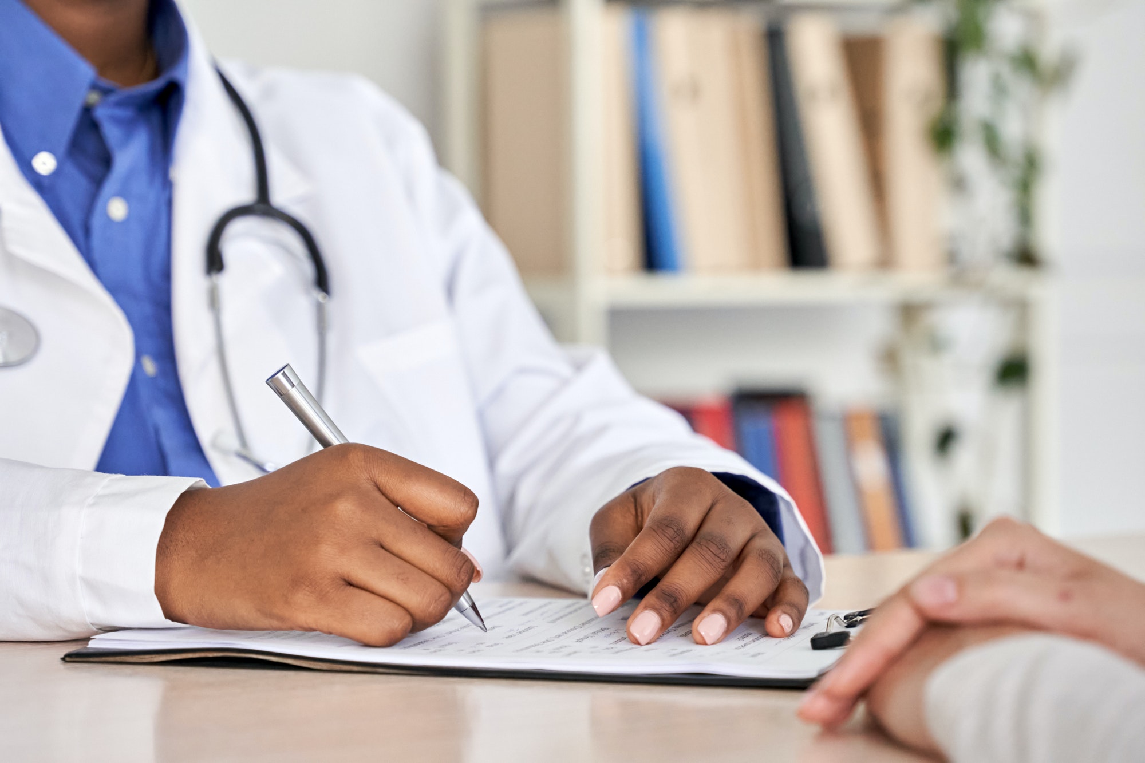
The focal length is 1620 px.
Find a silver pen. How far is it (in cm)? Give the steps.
Location: (335, 437)
Endpoints: (276, 372), (486, 631)
Size in pixels = sqrt((486 - 276)^2 + (631 - 372)^2) = 333 px
Real size: about 14.0 cm
Depth = focal length * real size / size in pixels = 1620 * 14.0 / 333 = 68.1 cm
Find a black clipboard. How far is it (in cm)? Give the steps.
Location: (382, 669)
Endpoints: (62, 657), (812, 680)
Size in pixels = sqrt((812 - 62)^2 + (680 - 657)^2) = 750 px
Real size: about 29.5 cm
Depth = focal length * real size / size in pixels = 1620 * 29.5 / 750 = 63.7 cm
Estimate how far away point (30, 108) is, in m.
0.945
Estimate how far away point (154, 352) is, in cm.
94.4
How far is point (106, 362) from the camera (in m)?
0.897
